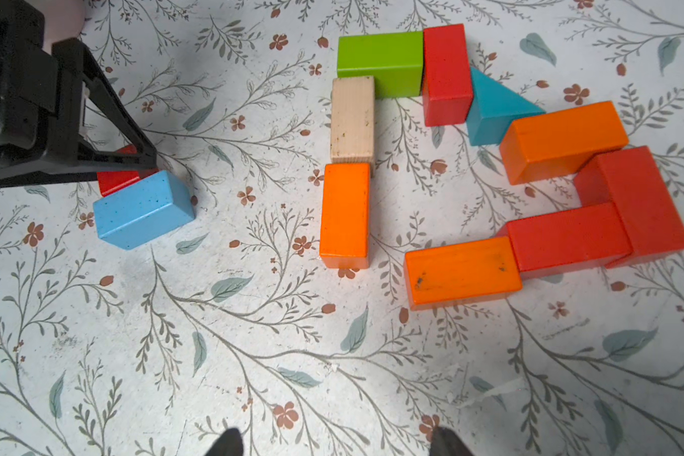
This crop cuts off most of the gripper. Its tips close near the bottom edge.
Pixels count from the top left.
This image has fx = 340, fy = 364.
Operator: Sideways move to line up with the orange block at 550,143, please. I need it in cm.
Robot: 12.6 cm right.
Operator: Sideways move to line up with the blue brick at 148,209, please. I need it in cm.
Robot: 13.2 cm left.
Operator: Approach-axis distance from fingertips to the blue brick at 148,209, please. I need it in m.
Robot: 0.156 m.
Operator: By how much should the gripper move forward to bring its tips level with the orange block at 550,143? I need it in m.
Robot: 0.152 m.
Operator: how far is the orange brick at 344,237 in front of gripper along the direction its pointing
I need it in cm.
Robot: 12.8 cm.
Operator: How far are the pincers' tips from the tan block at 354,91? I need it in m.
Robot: 0.210 m.
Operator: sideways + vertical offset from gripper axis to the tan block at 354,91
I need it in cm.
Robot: 0.7 cm right and 7.7 cm up.
